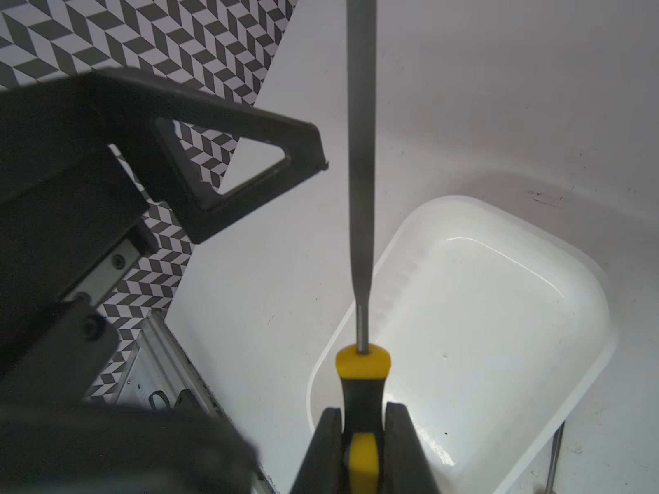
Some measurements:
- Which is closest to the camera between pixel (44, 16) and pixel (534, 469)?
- Pixel (534, 469) is closer.
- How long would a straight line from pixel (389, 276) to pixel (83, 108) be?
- It's about 26.4 centimetres.
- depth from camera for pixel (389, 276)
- Its depth is about 30.2 centimetres.
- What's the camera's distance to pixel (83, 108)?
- Depth: 9.9 centimetres.
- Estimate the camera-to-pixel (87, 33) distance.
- Estimated at 38.3 centimetres.
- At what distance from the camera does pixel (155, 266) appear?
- Approximately 50.5 centimetres.
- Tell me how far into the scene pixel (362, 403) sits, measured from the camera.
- Roughly 7.8 centimetres from the viewpoint.
